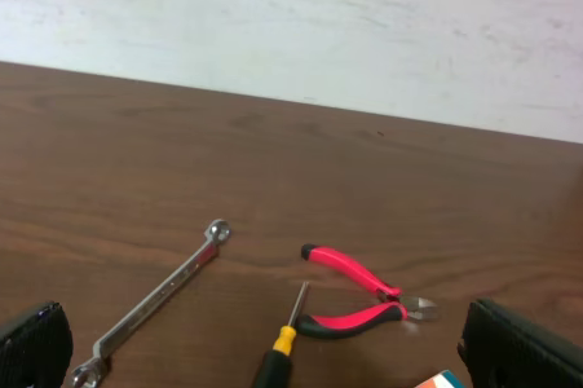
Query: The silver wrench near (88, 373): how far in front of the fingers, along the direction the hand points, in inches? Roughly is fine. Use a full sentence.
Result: To be level with the silver wrench near (88, 373), the gripper must still advance 4 in.
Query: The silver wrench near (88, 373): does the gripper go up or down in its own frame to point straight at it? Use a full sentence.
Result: In the gripper's own frame, the vertical direction toward the silver wrench near (88, 373) is down.
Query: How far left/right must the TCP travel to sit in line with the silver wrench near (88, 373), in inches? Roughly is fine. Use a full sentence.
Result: Taken left-right from the claw, the silver wrench near (88, 373) is located 4 in left.
